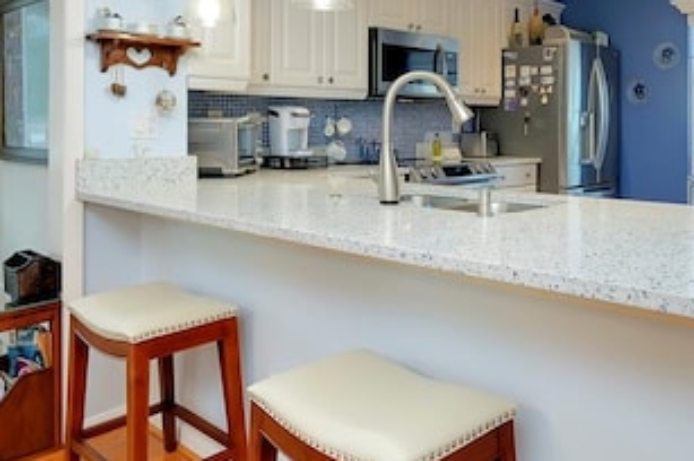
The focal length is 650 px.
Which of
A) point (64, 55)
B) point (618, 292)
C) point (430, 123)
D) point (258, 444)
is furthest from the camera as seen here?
point (430, 123)

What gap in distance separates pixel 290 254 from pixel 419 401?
0.79 metres

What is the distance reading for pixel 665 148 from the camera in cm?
476

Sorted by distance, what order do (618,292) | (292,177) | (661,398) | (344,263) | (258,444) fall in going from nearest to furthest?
(618,292) → (661,398) → (258,444) → (344,263) → (292,177)

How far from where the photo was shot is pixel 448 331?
1.64 meters

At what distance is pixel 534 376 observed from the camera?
1.47 metres

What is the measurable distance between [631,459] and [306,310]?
1.01m

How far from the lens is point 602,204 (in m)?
2.03

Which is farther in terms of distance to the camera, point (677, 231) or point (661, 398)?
point (677, 231)

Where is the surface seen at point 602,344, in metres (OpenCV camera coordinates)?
(0.53, 0.23, 1.33)

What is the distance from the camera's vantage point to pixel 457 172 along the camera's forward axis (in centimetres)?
409

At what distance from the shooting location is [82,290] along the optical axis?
2741mm

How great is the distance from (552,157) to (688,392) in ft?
11.8

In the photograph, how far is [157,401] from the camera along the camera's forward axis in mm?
2793

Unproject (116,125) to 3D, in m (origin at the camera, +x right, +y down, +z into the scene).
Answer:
(-0.90, -0.43, 2.71)

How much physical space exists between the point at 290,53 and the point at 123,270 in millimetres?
1459

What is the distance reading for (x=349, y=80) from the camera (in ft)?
12.6

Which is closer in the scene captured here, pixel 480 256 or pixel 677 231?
pixel 480 256

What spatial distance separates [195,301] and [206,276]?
28 centimetres

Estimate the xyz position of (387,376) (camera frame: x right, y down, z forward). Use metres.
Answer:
(0.10, 0.32, 1.53)

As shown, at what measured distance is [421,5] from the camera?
418 centimetres

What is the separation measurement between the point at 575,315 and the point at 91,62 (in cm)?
206
